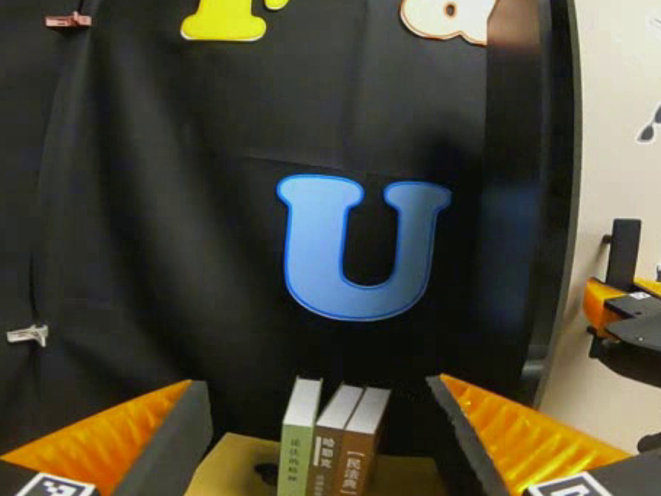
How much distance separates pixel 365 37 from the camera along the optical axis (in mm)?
823

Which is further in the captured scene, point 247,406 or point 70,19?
point 247,406

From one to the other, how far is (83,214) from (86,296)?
177 mm

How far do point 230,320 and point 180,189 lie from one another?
11.56 inches

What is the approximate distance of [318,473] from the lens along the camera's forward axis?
22.69 inches

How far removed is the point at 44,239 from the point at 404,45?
82.4 centimetres

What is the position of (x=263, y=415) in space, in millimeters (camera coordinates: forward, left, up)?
(902, 132, -398)

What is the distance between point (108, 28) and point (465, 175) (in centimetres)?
78.7

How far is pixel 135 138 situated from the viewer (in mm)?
774

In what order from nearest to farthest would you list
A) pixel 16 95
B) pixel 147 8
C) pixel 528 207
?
pixel 528 207 < pixel 16 95 < pixel 147 8

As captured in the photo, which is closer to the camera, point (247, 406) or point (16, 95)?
point (16, 95)

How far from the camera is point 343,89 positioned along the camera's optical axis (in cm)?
83.2

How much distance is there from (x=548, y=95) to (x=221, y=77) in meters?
0.612

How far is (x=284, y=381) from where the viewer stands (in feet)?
2.937

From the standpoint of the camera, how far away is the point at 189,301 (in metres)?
0.840

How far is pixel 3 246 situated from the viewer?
65.0 cm

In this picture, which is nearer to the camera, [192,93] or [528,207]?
[528,207]

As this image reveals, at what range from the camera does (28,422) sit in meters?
0.705

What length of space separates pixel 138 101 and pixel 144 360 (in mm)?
571

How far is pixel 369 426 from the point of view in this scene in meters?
0.568

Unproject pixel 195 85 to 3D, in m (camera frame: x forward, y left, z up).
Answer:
(0.798, 0.257, 0.342)

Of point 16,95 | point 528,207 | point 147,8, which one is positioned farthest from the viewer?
point 147,8

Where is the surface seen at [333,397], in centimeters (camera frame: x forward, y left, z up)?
(66.4, -0.6, -25.6)
